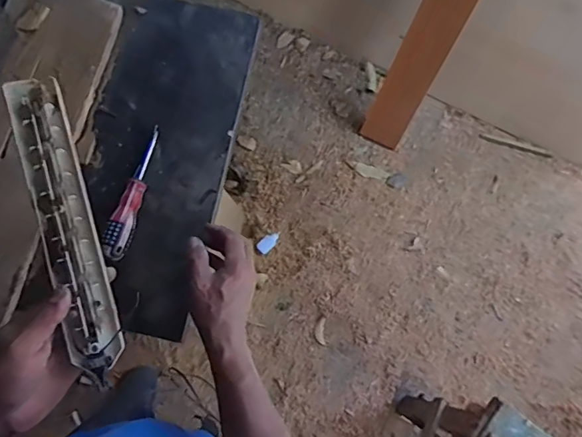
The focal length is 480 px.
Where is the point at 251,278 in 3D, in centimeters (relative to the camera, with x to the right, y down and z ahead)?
(-4.5, 6.7, 53.4)

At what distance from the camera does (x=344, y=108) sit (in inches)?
66.43

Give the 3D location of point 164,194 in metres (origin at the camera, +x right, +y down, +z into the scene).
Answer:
(-0.178, -0.034, 0.669)

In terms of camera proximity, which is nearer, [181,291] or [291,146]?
[181,291]

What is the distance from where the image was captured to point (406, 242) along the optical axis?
159.8 cm

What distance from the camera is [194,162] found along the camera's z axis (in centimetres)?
67.9

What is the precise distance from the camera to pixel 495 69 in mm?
1552

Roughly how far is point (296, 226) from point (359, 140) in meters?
0.366

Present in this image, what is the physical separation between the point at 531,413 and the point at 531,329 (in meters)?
0.245

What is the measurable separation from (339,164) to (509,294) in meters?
0.674

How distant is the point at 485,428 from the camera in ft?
3.273

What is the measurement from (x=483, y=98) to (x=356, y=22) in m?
0.528

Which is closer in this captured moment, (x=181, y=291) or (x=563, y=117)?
(x=181, y=291)

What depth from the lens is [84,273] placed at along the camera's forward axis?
0.428 meters

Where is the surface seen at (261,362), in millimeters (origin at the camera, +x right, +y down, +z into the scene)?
(-92, 447, 1502)

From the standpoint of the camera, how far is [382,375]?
1502 millimetres

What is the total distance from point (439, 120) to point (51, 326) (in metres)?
1.536

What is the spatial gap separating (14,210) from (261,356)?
100.4cm

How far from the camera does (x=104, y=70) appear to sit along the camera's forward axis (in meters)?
0.710

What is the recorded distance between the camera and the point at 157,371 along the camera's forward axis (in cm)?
147.2

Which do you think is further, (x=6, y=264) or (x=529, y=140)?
(x=529, y=140)
